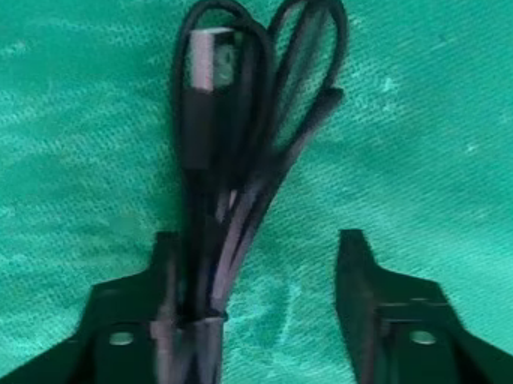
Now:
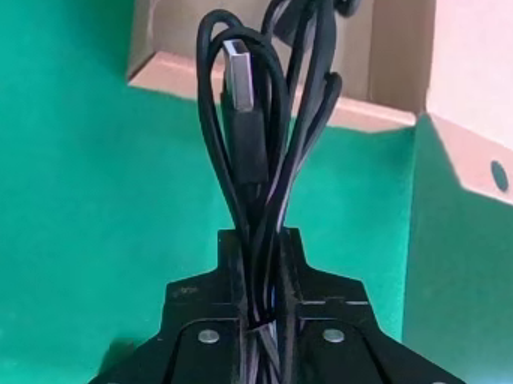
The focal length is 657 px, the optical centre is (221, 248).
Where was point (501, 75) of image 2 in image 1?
out of view
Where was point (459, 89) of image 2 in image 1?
out of view
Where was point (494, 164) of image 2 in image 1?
out of view
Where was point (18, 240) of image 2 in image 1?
out of view
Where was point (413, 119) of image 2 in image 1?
out of view
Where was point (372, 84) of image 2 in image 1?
out of view
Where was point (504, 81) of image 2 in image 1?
out of view
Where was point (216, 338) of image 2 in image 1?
on the gripper
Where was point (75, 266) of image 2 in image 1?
out of view
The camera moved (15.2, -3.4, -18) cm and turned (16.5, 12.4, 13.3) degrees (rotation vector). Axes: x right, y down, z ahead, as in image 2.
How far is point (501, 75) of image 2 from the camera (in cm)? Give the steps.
Same point in image 1: out of view, so can't triangulate
Estimated depth ≈ 50.6 cm
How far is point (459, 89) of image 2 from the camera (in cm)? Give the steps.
Same point in image 1: out of view, so can't triangulate
Estimated depth ≈ 49.1 cm
